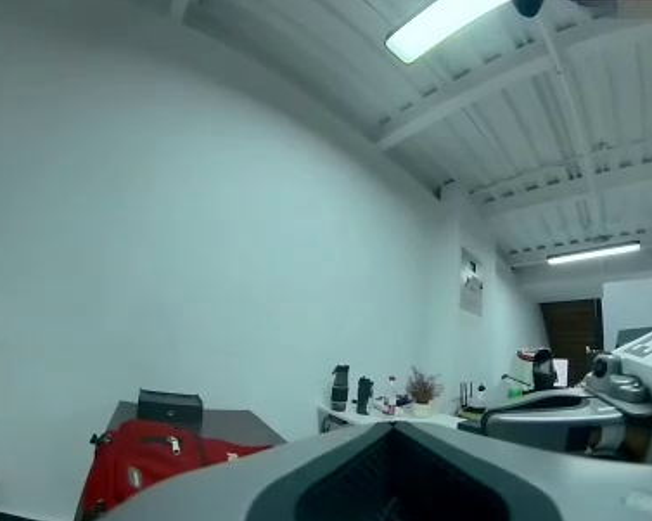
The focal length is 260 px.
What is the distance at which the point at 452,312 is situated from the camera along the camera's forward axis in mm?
1958

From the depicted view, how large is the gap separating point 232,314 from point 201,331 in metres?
0.17

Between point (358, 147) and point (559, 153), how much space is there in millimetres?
1804

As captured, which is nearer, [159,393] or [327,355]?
[159,393]

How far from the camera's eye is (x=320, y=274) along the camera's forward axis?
5.153ft

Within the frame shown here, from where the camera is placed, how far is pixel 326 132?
1826 mm

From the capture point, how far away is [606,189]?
5.163 ft

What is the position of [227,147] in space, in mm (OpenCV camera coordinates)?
(-542, -611, 1398)

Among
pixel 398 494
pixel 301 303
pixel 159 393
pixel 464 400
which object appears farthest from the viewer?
pixel 464 400

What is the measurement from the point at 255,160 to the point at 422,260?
1.53 m

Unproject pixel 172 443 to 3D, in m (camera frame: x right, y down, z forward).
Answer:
(-0.310, 0.330, 0.405)

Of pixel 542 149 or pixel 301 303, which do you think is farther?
pixel 542 149

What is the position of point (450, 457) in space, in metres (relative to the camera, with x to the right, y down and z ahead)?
(0.038, 0.064, 0.063)

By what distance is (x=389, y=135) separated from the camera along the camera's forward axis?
196.8cm

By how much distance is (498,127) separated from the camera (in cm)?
175.9

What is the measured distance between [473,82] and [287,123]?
1.21 m

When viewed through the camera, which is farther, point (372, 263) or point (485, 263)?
point (485, 263)

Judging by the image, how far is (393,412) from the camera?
1.14 m

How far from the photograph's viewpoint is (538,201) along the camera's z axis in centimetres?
216.0

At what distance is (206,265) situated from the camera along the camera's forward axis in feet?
4.04

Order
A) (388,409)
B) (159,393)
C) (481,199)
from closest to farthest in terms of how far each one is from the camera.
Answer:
(159,393) < (388,409) < (481,199)

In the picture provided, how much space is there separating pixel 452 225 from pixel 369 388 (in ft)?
5.73

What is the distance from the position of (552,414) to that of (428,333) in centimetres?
210.7
